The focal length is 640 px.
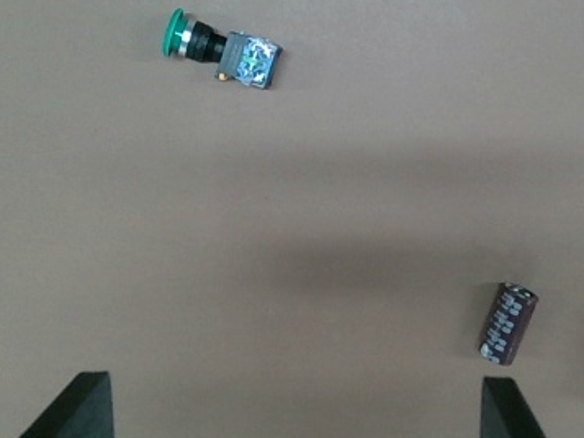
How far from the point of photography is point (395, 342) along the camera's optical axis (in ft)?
1.791

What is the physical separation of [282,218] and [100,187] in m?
0.151

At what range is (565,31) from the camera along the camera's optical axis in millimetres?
466

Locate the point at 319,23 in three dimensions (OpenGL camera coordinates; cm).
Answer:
(2.2, 15.3, -48.3)

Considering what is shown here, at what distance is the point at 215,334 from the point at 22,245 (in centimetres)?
17.8

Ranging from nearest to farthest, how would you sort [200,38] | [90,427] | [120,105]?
[90,427] → [200,38] → [120,105]

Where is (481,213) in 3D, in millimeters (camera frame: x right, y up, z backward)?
(156, 5, -510)

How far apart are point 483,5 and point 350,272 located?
24.0cm

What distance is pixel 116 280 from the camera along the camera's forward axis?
21.80 inches

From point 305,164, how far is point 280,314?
0.431 feet

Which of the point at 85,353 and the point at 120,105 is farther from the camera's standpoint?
the point at 85,353

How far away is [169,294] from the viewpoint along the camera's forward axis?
21.76 inches

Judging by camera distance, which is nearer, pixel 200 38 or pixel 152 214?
pixel 200 38

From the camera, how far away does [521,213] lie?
1.663ft

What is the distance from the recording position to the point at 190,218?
0.534m

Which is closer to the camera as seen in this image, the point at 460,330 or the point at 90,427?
the point at 90,427

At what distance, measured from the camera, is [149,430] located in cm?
58.8

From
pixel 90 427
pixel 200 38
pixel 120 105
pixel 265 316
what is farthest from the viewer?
pixel 265 316

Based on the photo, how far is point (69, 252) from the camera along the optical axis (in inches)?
21.69

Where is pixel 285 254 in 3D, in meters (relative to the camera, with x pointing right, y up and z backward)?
(-0.005, -0.028, -0.534)

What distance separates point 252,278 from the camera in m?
0.543

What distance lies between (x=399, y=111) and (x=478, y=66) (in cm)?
7.1

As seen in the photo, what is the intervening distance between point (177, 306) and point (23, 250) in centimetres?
13.7
